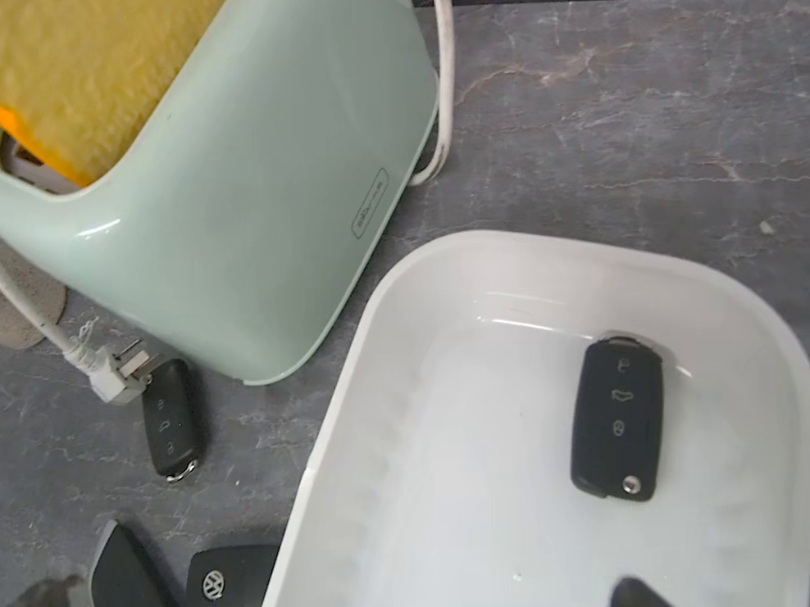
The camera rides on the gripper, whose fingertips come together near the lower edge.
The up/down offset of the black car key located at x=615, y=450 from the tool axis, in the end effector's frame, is 77 mm down.
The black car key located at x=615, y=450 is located 181 mm from the end effector's fingertips.
